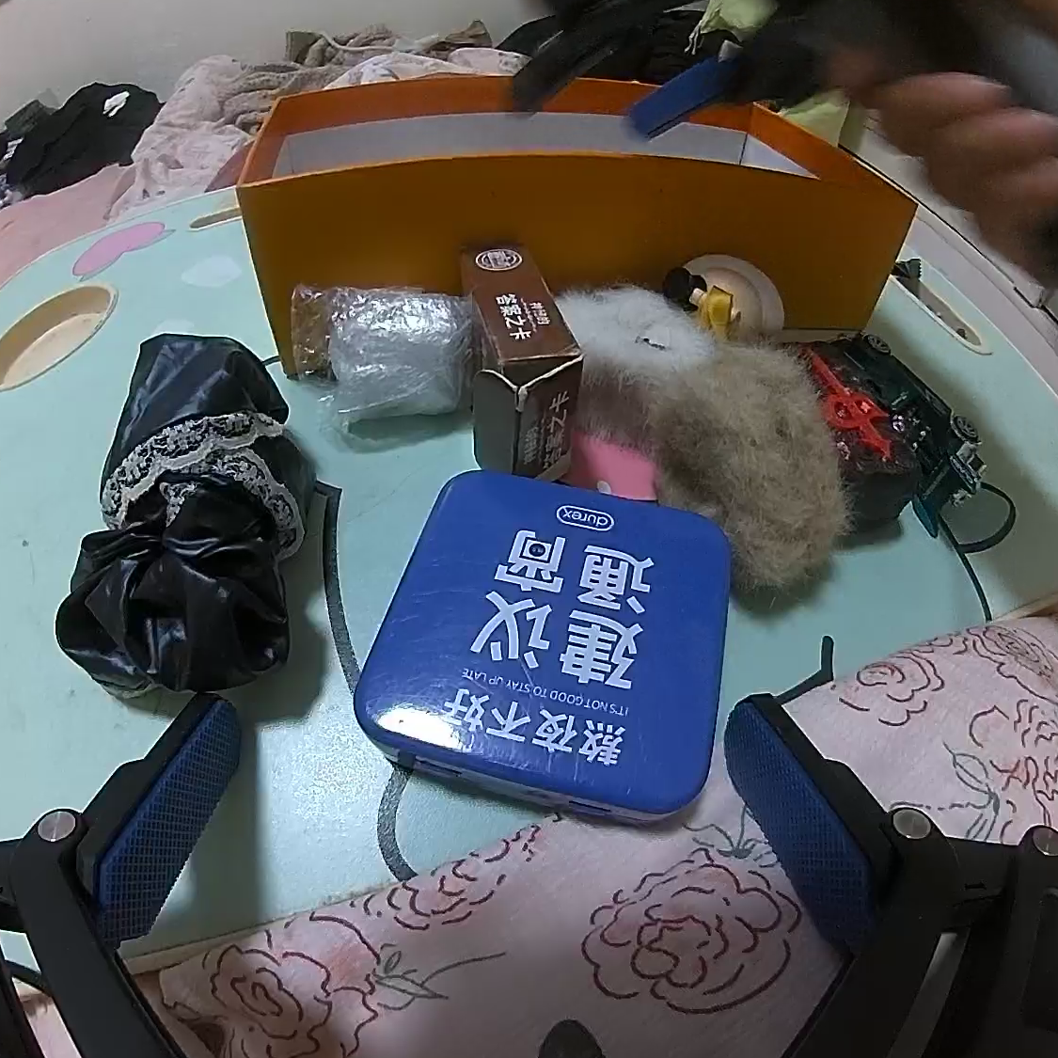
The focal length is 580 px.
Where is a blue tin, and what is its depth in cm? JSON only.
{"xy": [549, 649], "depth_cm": 10.3}
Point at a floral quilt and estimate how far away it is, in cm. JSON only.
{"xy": [671, 922], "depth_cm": 8.0}
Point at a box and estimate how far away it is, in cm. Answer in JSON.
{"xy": [577, 197], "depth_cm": 13.7}
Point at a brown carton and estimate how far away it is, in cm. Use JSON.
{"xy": [521, 348], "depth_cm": 12.3}
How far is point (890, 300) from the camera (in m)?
0.23
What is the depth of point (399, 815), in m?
0.11
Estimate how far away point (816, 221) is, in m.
0.15
